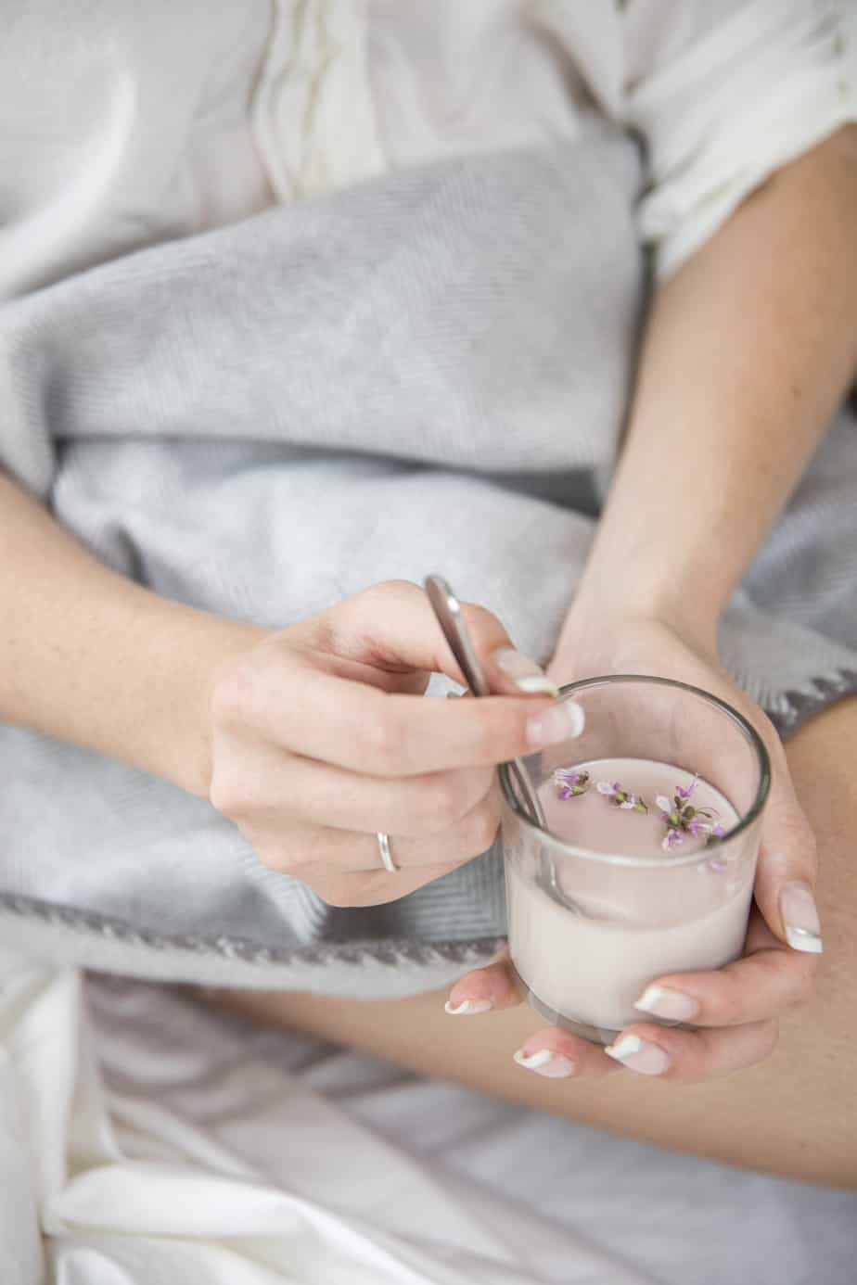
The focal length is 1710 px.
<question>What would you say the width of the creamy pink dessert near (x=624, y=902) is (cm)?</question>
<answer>6.3 cm</answer>
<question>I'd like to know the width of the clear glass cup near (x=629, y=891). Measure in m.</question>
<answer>0.074 m</answer>
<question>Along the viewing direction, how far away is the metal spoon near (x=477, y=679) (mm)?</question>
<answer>455 mm</answer>
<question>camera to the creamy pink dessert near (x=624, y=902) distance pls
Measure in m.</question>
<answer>0.463 m</answer>
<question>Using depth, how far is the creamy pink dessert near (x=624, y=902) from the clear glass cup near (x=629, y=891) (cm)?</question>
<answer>0.6 cm</answer>
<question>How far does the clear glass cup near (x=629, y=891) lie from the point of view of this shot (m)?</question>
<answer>0.458 m</answer>
